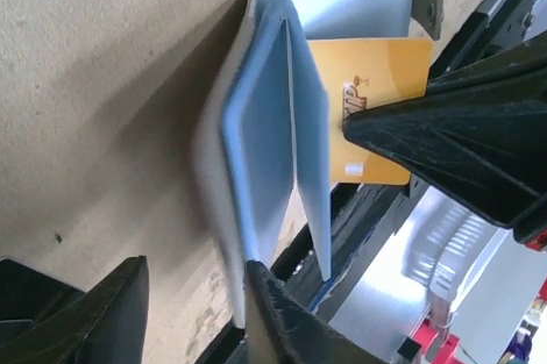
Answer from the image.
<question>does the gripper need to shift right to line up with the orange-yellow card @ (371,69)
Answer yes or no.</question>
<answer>yes</answer>
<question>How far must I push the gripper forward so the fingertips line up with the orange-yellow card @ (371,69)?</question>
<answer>3.3 inches</answer>
